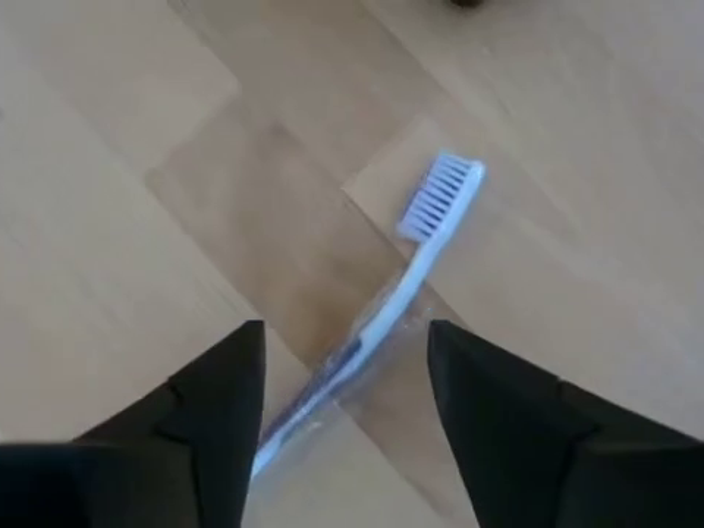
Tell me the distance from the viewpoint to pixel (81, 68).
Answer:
~0.153 m
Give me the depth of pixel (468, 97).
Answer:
~0.158 m
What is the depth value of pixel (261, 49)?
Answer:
~0.156 m
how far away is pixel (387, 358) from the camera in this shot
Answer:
~0.154 m
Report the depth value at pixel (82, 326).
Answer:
~0.151 m
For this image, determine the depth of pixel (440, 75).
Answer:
~0.158 m
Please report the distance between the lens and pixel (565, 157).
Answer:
~0.158 m
